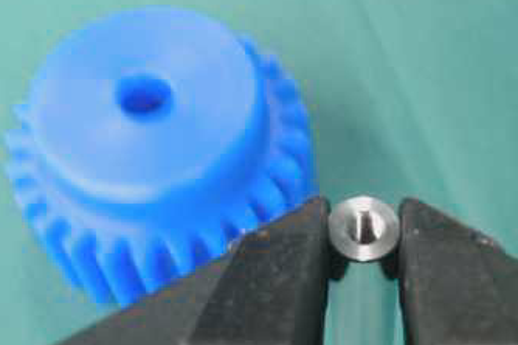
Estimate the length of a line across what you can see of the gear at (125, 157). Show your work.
Actual size ≈ 7.8 cm
Endpoints: (27, 220), (276, 62)
Size in pixels = √((276 - 27)² + (220 - 62)²) = 295 px
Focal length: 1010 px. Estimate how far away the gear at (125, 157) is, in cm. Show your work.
Distance = focal length × actual size / size in pixels = 1010 × 7.8 / 295 = 26.7 cm
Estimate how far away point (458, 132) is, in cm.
29.8
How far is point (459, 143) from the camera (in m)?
0.296
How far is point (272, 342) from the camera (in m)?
0.098
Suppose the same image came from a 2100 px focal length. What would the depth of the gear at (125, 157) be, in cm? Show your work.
Distance = focal length × actual size / size in pixels = 2100 × 7.8 / 295 = 55.5 cm
